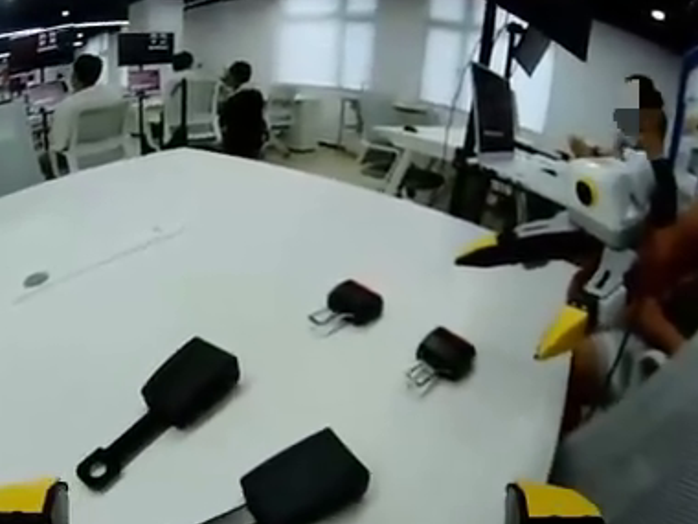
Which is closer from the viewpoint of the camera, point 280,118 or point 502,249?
point 502,249

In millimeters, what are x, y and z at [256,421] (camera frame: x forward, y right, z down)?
(277, -69, 123)

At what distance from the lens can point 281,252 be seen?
541 millimetres

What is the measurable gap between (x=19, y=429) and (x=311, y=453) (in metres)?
0.239

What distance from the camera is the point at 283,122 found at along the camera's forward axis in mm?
4758

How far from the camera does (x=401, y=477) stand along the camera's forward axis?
25.1cm

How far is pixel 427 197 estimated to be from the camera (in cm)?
262.0

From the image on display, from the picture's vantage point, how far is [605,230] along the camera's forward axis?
0.898ft

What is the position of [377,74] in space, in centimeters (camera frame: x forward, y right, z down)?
(453.0, 43.4, -236.0)

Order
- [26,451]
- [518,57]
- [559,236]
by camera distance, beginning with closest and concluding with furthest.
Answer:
[26,451] → [559,236] → [518,57]

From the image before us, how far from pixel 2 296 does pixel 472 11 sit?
16.158 feet

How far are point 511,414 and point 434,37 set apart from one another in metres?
4.777

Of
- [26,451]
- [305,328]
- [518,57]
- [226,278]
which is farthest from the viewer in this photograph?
[518,57]

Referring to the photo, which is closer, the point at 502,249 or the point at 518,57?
the point at 502,249

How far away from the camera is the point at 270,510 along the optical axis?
0.193m

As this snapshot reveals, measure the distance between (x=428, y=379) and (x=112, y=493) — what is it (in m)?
0.283

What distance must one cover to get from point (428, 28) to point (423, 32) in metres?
0.087

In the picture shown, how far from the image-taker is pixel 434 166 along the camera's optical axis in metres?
2.760

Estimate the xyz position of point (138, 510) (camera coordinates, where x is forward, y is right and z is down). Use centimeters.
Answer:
(18.6, -13.0, 16.0)

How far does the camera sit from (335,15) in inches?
177.31

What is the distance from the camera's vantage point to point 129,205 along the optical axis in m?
0.653

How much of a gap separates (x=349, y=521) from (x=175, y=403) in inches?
5.95

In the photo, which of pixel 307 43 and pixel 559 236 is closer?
pixel 559 236
